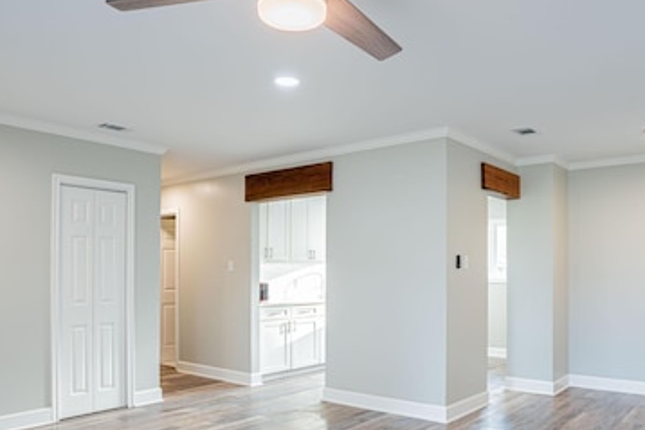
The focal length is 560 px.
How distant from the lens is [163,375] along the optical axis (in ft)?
22.6

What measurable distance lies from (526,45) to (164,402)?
4.49 m

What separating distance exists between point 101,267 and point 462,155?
3353mm

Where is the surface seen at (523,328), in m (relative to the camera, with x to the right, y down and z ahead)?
(2.10, 1.18, 5.55)

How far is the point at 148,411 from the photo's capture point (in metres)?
5.08

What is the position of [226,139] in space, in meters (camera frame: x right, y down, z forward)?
(-0.85, -0.68, 5.22)

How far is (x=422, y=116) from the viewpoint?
4.27 metres

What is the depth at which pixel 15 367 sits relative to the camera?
4599mm

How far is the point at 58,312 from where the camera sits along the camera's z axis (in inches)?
191

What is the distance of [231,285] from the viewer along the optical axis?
643 centimetres

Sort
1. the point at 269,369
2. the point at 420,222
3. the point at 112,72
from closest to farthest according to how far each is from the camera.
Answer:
the point at 112,72
the point at 420,222
the point at 269,369

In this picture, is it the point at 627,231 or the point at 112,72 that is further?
the point at 627,231

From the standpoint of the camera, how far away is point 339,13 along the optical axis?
208 centimetres

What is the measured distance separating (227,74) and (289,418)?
112 inches

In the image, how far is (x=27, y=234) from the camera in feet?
15.6

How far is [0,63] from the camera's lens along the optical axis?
138 inches

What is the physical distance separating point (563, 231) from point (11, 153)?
5.16 meters

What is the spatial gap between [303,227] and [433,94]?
3507 mm

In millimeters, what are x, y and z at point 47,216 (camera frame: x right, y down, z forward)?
(-2238, 29, 4866)

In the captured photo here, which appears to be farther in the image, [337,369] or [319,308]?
[319,308]

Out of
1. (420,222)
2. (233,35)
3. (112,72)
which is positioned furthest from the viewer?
(420,222)

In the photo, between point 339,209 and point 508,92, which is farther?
point 339,209

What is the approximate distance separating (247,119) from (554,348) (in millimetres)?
3688
